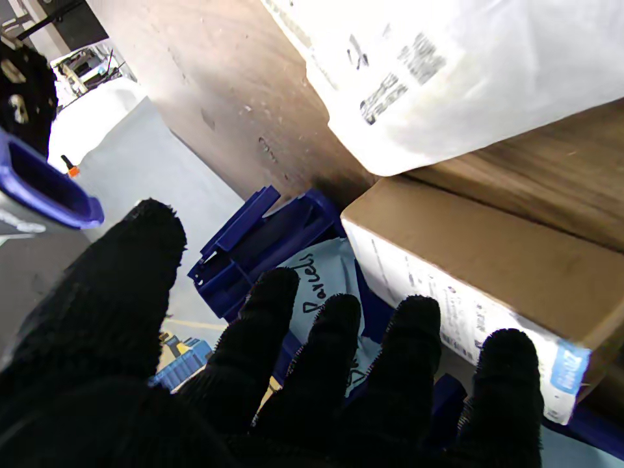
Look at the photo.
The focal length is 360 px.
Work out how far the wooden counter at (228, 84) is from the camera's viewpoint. The wooden counter at (228, 84) lies at roughly 351 millimeters from the camera.
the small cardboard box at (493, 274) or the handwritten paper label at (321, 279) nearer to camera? Weighing the small cardboard box at (493, 274) against the handwritten paper label at (321, 279) for camera distance, the nearer is the small cardboard box.
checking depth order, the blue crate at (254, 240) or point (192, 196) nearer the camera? Of the blue crate at (254, 240) and point (192, 196), the lower depth value goes to the blue crate at (254, 240).
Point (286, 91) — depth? The camera is separated from point (286, 91) by 268 millimeters.
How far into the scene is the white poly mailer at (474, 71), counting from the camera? The depth at the white poly mailer at (474, 71) is 105 millimeters.
